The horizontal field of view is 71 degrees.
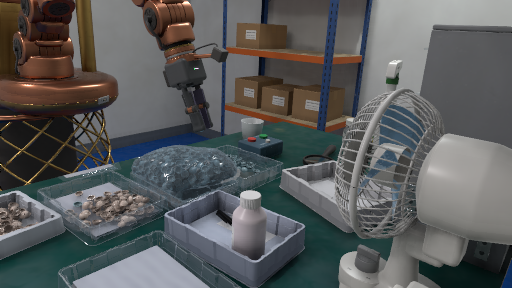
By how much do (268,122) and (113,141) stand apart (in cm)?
138.0

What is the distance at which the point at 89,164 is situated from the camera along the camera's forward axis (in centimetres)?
284.7

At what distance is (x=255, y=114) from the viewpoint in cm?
255.3

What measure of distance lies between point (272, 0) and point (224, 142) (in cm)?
206.4

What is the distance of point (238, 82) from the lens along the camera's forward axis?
270.2cm

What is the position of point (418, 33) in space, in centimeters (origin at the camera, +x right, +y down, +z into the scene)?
(97.6, -66.4, 216.6)

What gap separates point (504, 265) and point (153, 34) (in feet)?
2.380

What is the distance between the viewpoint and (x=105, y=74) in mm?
1321

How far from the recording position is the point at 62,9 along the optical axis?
3.360 ft

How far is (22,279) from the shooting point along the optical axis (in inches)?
19.09

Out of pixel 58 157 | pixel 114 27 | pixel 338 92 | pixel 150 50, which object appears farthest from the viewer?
pixel 150 50

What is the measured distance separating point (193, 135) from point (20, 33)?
2.667 meters

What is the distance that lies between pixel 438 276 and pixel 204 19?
323.9 cm

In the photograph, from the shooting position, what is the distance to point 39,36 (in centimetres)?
107.9

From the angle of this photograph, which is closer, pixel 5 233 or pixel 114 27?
pixel 5 233

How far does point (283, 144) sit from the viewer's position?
1111 millimetres

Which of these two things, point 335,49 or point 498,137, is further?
point 335,49

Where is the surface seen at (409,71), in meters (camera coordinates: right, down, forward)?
(0.955, -0.451, 2.243)

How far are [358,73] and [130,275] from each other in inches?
88.57

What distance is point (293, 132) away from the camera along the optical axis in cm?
124.6

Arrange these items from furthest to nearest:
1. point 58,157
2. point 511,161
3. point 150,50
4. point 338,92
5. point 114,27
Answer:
point 150,50
point 114,27
point 338,92
point 58,157
point 511,161

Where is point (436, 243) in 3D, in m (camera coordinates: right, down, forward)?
(0.200, 0.110, 0.400)
